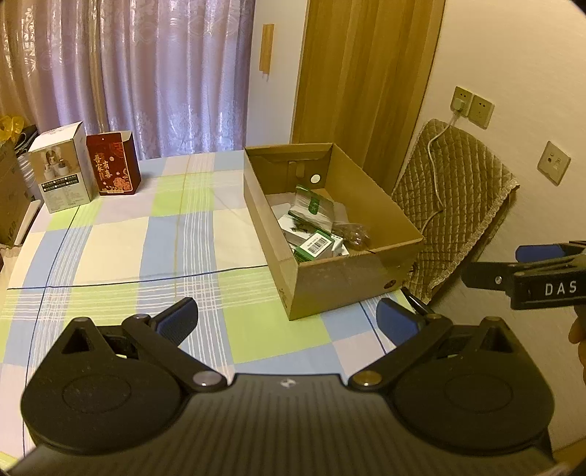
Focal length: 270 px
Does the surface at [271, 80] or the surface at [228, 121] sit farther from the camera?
the surface at [228, 121]
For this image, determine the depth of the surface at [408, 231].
16.2 in
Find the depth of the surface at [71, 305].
14.0 in
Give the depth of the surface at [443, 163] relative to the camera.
30.2 in
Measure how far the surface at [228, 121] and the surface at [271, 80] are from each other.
25.9 in
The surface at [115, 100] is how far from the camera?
46.6 in
